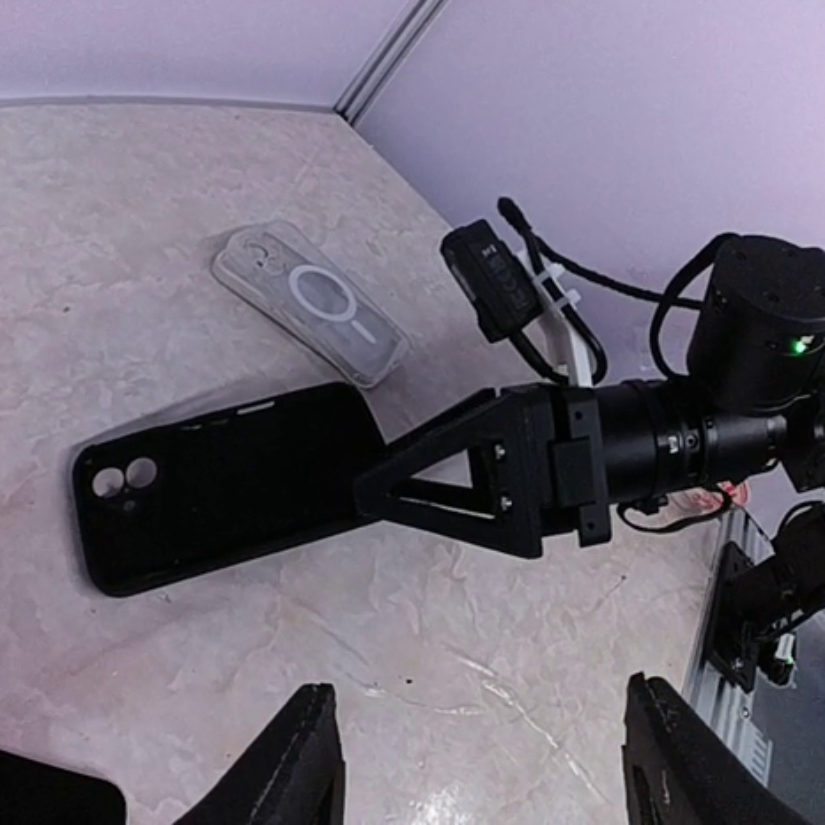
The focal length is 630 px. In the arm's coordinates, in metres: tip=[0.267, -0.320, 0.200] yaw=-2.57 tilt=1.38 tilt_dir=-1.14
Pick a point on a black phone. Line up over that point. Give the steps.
Black phone: at (208, 493)
Spot straight below the gripper: below the picture
Gap right in the picture ≈ -0.035 m
Gap up in the picture ≈ 0.160 m
Picture right, in the arm's axes = (cos(yaw), sin(yaw)) = (cos(-2.57), sin(-2.57)) = (-0.841, -0.541)
Picture up, in the arm's axes = (-sin(yaw), cos(yaw)) = (0.541, -0.841)
Move = gap right · picture right + gap up · picture up = -0.035 · (-0.841, -0.541) + 0.160 · (0.541, -0.841) = (0.116, -0.116) m
Target = tip + move = (0.267, -0.320) + (0.116, -0.116) = (0.383, -0.436) m
Distance to move = √(0.116² + (-0.116)²) = 0.164 m
Already lined up (within 0.02 m)? 0.164 ≥ 0.02, so no
